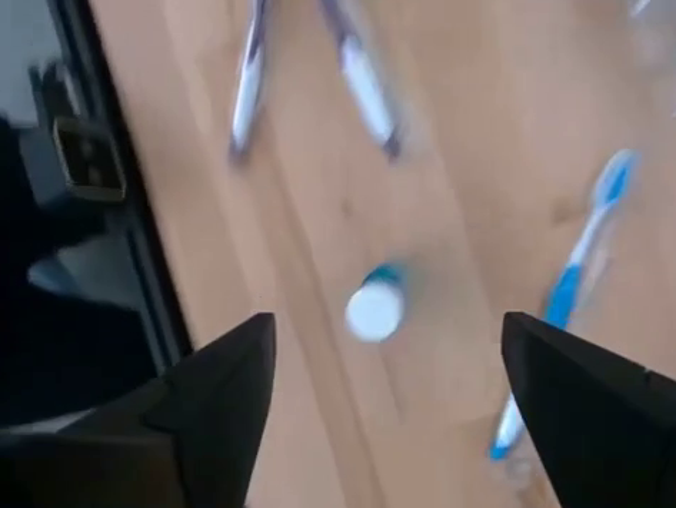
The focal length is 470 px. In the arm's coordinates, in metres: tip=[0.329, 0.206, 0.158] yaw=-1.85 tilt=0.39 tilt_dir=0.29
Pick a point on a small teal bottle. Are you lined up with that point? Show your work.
Small teal bottle: at (376, 306)
Spot straight below the gripper: (431, 277)
Error right in the picture ≈ -0.018 m
Error up in the picture ≈ -0.006 m
Picture right, in the arm's axes = (cos(yaw), sin(yaw)) = (cos(-1.85), sin(-1.85)) = (-0.276, -0.961)
Picture up, in the arm's axes = (-sin(yaw), cos(yaw)) = (0.961, -0.276)
Move = error right * picture right + error up * picture up = -0.018 * (-0.276, -0.961) + (-0.006) * (0.961, -0.276) = (-0.001, 0.019) m
New position = tip + move = (0.329, 0.206) + (-0.001, 0.019) = (0.328, 0.225) m
Length of the move = sqrt((-0.001)^2 + 0.019^2) = 0.019 m
Lined up (within 0.02 m)? 0.019 < 0.02, so yes
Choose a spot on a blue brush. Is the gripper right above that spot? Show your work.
Blue brush: at (612, 183)
Spot straight below the gripper: (431, 277)
Error right in the picture ≈ 0.095 m
Error up in the picture ≈ 0.051 m
Picture right, in the arm's axes = (cos(yaw), sin(yaw)) = (cos(-1.85), sin(-1.85)) = (-0.276, -0.961)
Picture up, in the arm's axes = (-sin(yaw), cos(yaw)) = (0.961, -0.276)
Move = error right * picture right + error up * picture up = 0.095 * (-0.276, -0.961) + 0.051 * (0.961, -0.276) = (0.023, -0.105) m
New position = tip + move = (0.329, 0.206) + (0.023, -0.105) = (0.352, 0.101) m
Length of the move = sqrt(0.023^2 + (-0.105)^2) = 0.107 m
Lined up (within 0.02 m)? 0.107 >= 0.02, so no
